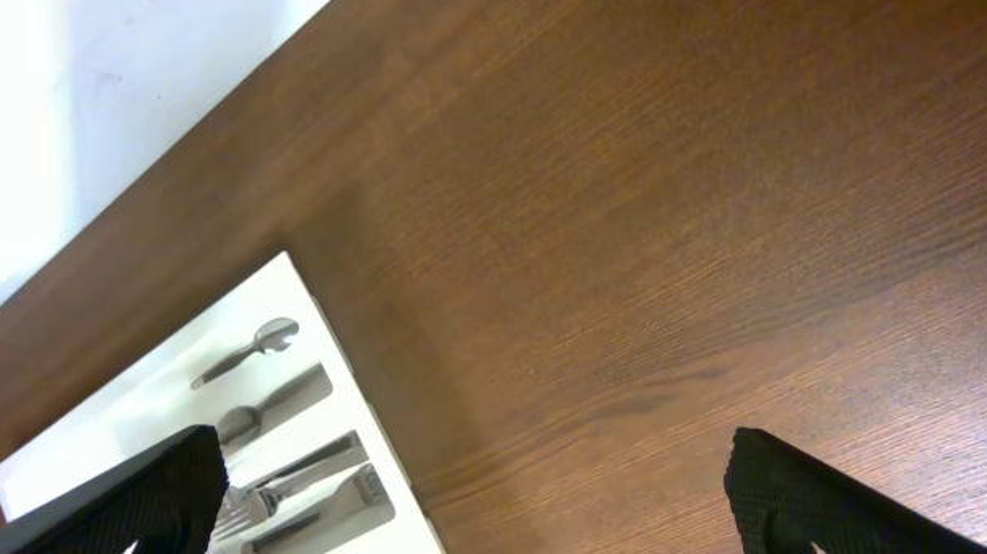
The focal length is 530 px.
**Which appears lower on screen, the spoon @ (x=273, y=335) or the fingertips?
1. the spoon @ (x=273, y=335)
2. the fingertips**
2

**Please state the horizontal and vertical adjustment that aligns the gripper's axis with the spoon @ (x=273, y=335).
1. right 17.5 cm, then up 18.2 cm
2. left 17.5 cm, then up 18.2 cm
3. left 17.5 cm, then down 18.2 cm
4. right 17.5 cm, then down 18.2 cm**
3

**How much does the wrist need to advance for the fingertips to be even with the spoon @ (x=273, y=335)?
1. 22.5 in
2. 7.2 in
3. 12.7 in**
3

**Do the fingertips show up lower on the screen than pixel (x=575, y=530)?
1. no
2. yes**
1

